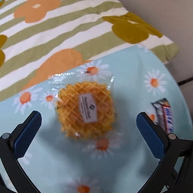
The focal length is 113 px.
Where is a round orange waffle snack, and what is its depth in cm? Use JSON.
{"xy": [86, 111], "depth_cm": 14.4}
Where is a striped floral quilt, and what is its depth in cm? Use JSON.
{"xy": [45, 23], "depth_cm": 46.3}
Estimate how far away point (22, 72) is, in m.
0.366
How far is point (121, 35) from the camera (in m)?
0.399
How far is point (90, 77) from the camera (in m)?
0.193
